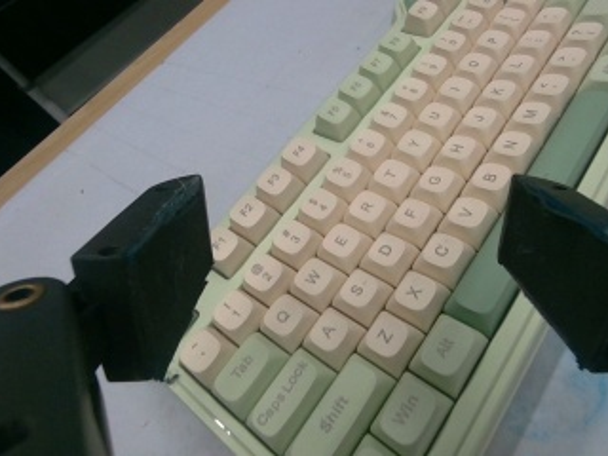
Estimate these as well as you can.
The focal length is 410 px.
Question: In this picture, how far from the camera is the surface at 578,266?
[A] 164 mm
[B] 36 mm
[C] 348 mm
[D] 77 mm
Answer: [D]

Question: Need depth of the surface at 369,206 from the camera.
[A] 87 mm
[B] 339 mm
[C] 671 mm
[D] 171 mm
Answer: [D]

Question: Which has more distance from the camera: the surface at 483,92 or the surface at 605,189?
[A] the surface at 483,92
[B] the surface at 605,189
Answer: [A]

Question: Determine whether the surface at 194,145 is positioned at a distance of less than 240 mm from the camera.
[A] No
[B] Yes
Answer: [A]

